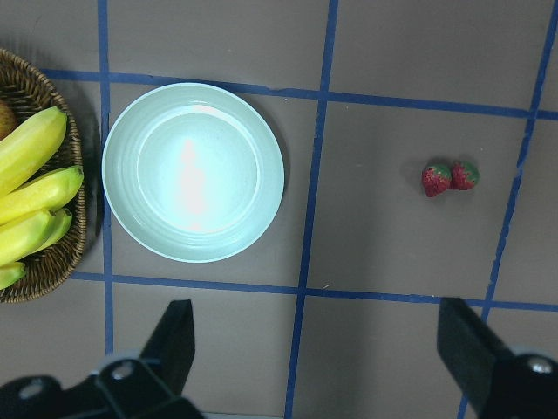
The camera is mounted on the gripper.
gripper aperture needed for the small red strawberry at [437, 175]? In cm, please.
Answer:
3.1
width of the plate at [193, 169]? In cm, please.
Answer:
19.7
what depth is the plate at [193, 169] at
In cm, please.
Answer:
46.0
